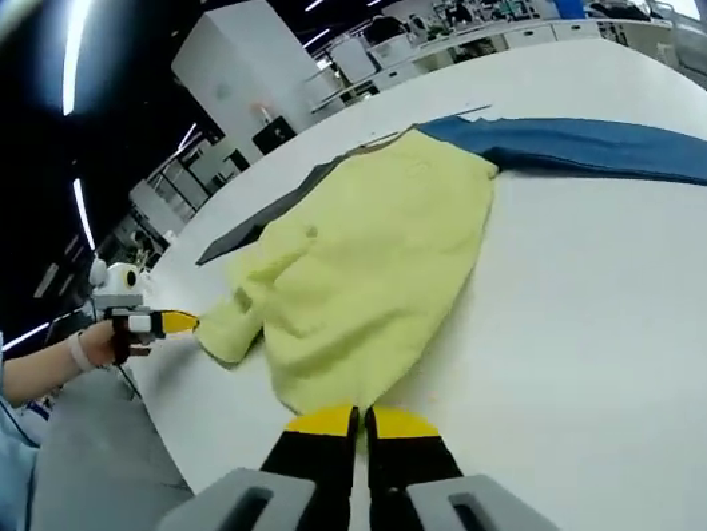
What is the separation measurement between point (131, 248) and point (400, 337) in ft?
20.909

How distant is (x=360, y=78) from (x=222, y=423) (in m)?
2.615

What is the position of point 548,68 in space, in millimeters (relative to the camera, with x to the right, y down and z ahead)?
(378, -389, 348)

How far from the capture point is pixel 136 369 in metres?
0.451

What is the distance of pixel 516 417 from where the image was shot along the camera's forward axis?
0.100m

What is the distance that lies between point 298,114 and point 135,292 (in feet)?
9.032

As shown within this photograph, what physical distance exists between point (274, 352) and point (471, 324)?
13.7 centimetres

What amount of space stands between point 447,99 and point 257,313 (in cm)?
50.3

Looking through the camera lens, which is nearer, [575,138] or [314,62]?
[575,138]

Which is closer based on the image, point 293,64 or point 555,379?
point 555,379

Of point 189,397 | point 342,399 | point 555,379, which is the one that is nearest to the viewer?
point 555,379

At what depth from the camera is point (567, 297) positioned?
0.121 metres

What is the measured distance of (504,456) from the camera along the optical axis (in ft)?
0.296

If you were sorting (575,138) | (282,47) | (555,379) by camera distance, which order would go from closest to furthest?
1. (555,379)
2. (575,138)
3. (282,47)

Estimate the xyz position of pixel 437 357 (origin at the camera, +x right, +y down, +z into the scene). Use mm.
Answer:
(47, 52, 147)

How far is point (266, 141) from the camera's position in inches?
103.40

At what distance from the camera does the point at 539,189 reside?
0.184 meters

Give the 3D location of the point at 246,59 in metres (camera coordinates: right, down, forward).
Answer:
(-1.078, -2.075, 2.121)

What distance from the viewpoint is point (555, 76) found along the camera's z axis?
311mm

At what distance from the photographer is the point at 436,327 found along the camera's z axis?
0.495 ft

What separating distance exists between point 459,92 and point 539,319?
20.17 inches

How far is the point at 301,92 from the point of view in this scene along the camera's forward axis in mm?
2582

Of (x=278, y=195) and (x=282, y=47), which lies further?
(x=282, y=47)
